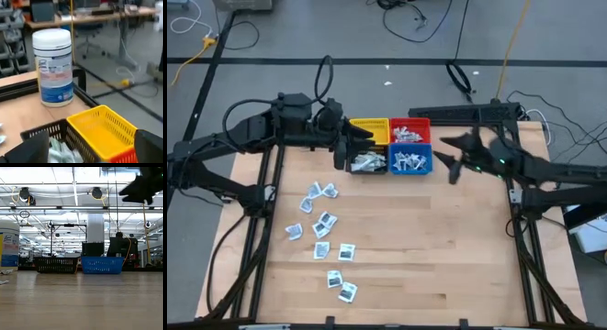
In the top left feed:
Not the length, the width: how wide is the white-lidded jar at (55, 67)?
~10.1cm

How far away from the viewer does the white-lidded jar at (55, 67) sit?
~56.8cm

